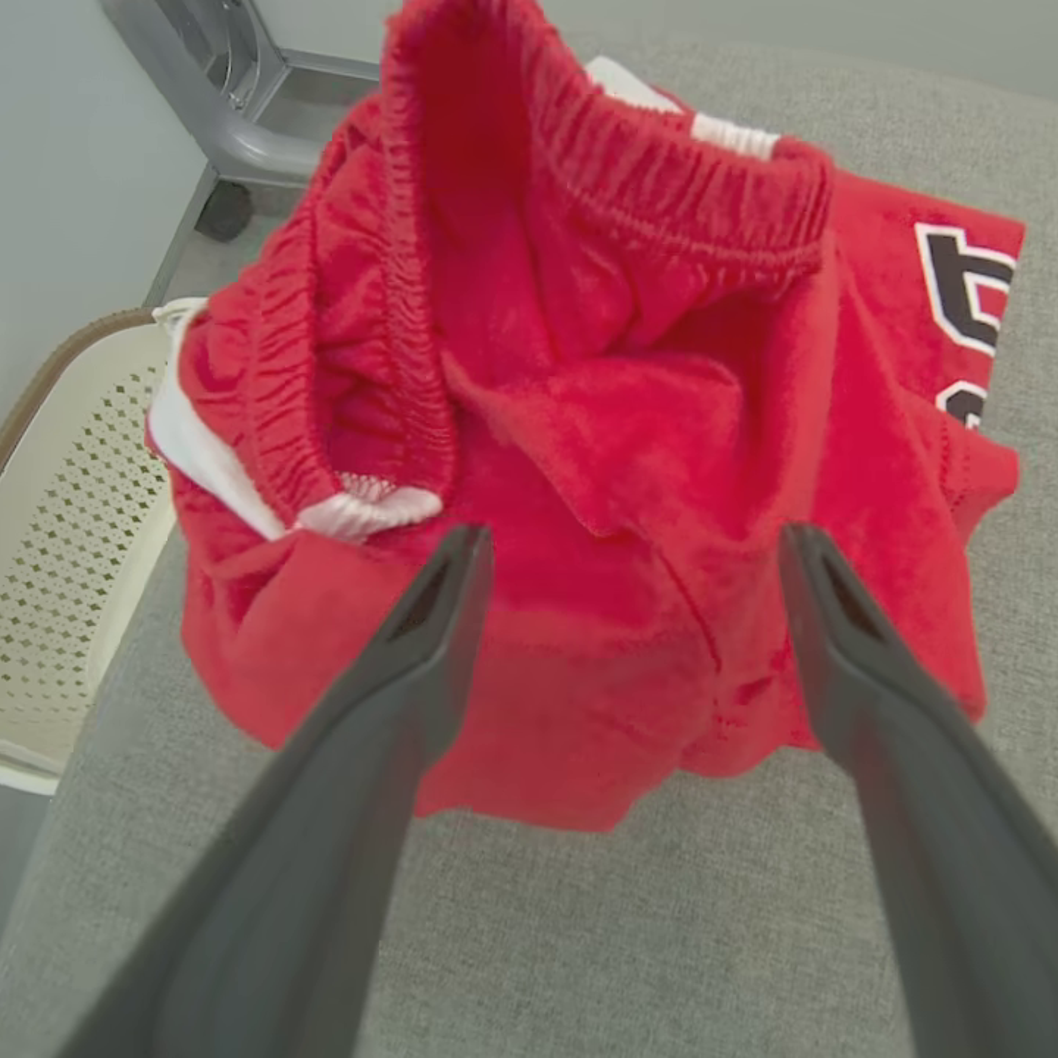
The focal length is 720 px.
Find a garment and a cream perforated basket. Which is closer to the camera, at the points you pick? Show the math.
Garment: at (614, 366), depth ≈ 13.2 cm
Cream perforated basket: at (40, 572), depth ≈ 48.4 cm
Compare the depths: 13.2 < 48.4
Closer to the camera: garment
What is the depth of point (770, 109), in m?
0.29
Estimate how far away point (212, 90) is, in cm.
58.8
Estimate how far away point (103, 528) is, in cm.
52.3
